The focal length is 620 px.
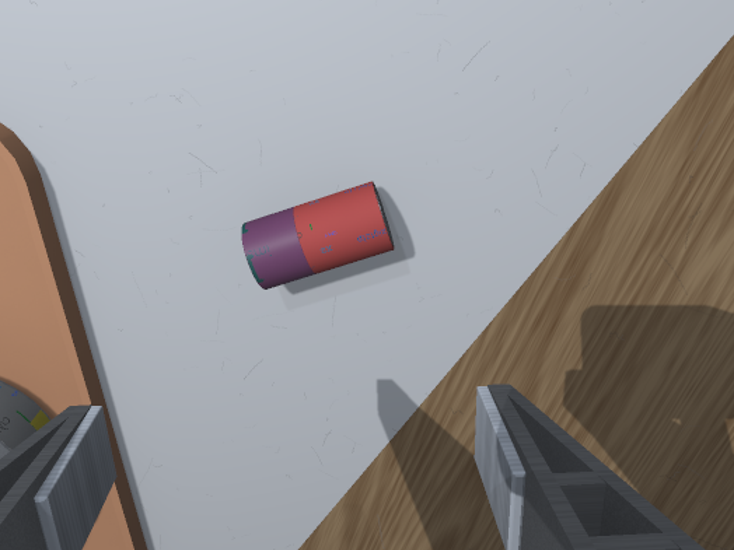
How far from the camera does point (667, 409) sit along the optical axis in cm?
27.6

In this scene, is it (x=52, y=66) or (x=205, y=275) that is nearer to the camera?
(x=52, y=66)

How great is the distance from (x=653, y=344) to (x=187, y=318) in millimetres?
193

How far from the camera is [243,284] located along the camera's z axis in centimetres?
24.7

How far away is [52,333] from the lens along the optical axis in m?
0.250

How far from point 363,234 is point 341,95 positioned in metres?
0.051

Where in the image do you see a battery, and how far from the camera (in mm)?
[317,237], 212 mm

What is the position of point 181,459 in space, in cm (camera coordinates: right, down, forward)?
(-8.4, 8.3, 28.0)

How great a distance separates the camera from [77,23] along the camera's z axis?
20.6 centimetres

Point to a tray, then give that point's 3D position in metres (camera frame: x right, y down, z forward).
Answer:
[0,297], at (-0.146, 0.009, 0.243)

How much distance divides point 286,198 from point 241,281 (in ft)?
0.130

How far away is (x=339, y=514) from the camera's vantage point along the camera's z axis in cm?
29.5

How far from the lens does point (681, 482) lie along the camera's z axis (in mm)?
292

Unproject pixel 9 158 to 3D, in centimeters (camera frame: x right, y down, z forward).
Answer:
(-12.6, -4.1, 21.3)

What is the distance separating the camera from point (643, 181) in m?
0.235

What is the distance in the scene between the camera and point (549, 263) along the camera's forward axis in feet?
0.810

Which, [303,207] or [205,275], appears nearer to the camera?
[303,207]

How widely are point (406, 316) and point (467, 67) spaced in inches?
3.90
